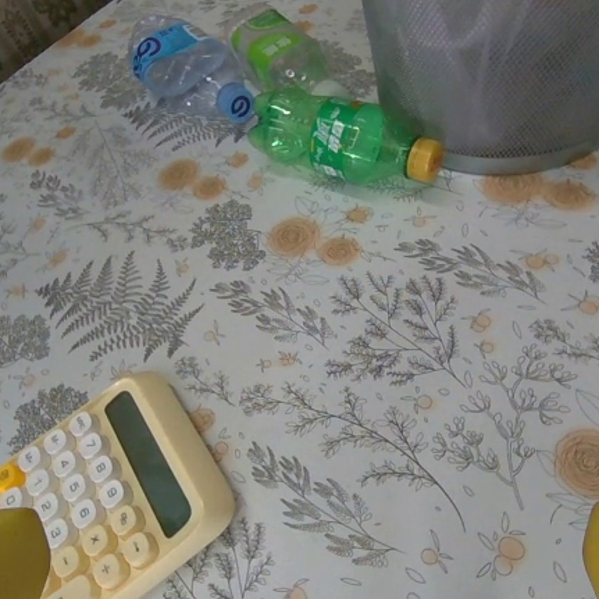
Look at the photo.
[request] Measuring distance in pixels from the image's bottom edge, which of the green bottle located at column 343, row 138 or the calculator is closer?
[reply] The calculator.
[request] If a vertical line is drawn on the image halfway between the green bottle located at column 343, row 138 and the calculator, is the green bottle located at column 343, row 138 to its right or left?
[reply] Right.
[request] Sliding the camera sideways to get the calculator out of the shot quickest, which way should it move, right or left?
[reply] Right.
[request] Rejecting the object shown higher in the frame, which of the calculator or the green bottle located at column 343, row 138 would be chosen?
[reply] The calculator.
